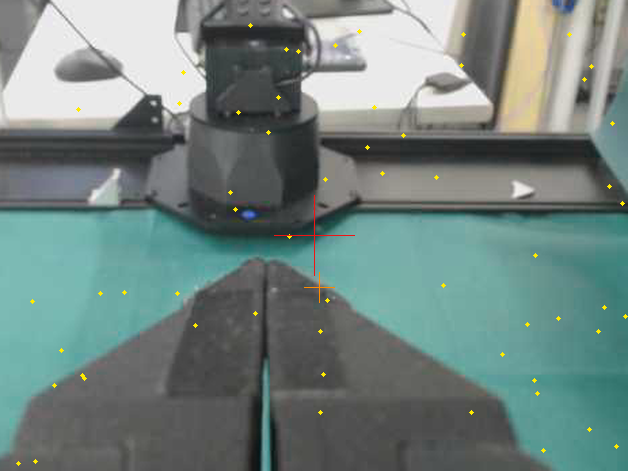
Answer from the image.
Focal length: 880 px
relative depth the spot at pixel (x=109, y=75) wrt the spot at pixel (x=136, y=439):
108 centimeters
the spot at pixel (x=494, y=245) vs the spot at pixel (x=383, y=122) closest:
the spot at pixel (x=494, y=245)
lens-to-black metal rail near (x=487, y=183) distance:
90 centimeters
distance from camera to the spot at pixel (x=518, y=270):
75 centimeters
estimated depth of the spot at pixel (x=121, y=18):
142 centimeters
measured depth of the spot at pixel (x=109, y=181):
84 centimeters
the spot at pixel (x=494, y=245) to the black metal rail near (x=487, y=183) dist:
13 centimeters
